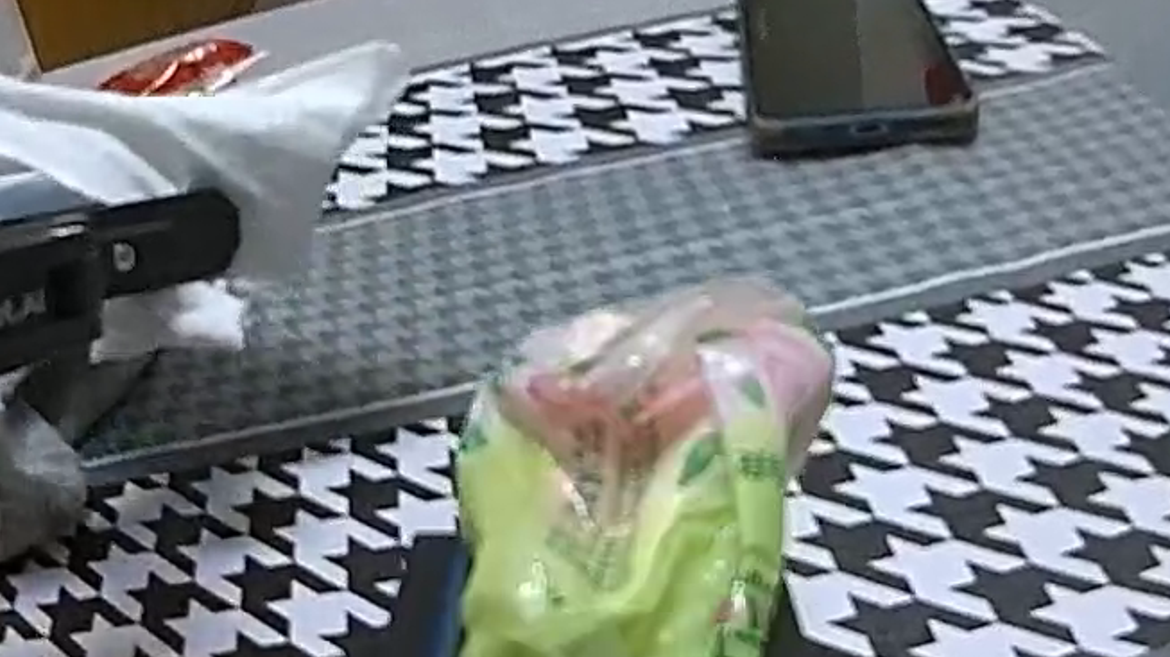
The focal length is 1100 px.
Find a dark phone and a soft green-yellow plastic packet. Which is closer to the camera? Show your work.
Dark phone: pixel (848, 63), depth ≈ 38.1 cm
Soft green-yellow plastic packet: pixel (620, 607), depth ≈ 9.7 cm
Compare the depths: 9.7 < 38.1
Closer: soft green-yellow plastic packet
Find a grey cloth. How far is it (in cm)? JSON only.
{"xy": [15, 482], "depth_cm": 24.0}
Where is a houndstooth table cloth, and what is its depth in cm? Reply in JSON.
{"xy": [1126, 423], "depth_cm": 22.5}
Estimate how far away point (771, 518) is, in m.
0.11
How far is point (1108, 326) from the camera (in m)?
0.25
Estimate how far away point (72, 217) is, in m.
0.19
